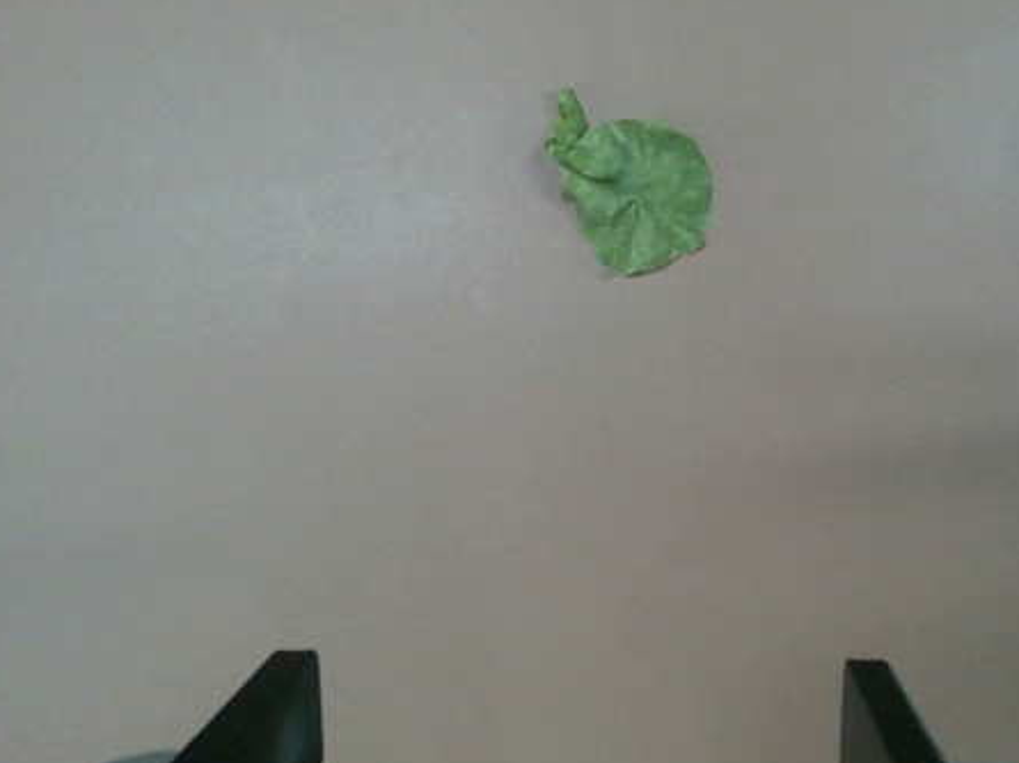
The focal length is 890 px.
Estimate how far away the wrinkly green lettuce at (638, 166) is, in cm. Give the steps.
Physical size ≈ 9.8 cm
Edges: (568, 201), (693, 139)
Size in the image = √((693 − 568)² + (201 − 139)²) = 140 px
Distance from the camera = focal length × physical size ÷ size in the image = 890 × 9.8 ÷ 140 = 62.3 cm
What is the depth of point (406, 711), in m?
0.689
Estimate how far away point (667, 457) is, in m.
0.660
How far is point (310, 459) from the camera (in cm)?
66.5
